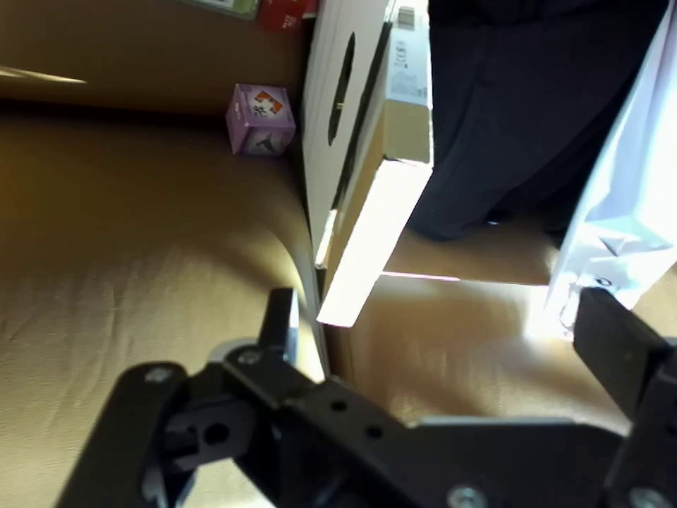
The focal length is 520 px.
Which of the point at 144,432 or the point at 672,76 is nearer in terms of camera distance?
the point at 144,432

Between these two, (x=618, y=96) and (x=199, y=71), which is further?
(x=199, y=71)

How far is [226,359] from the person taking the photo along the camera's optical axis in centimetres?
11.4

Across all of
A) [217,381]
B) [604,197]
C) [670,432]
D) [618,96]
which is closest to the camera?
[670,432]

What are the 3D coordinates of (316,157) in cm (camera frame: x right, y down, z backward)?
(-2.3, -9.9, -53.2)

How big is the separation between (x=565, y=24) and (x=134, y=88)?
1.454 ft

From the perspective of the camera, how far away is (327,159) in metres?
0.477

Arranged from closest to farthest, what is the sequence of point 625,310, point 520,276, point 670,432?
point 670,432 < point 625,310 < point 520,276

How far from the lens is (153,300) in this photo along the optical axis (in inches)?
18.09

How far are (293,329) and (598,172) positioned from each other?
1.068ft

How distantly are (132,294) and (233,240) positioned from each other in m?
0.110

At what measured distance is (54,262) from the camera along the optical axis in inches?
18.00

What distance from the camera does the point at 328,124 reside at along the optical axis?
0.477m

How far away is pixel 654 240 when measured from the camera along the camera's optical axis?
1.143 ft

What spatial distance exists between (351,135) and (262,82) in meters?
0.272

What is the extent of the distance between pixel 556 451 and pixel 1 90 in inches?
24.68

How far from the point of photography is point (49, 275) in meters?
0.448

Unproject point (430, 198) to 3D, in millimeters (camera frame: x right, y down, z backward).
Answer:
(92, -56, -518)

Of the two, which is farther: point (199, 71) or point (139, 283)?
point (199, 71)

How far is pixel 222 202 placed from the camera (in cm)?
55.4

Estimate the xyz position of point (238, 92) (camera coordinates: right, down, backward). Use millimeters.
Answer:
(-117, -188, -604)

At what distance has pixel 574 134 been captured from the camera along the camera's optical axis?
0.472 m

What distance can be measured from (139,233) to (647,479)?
0.492m
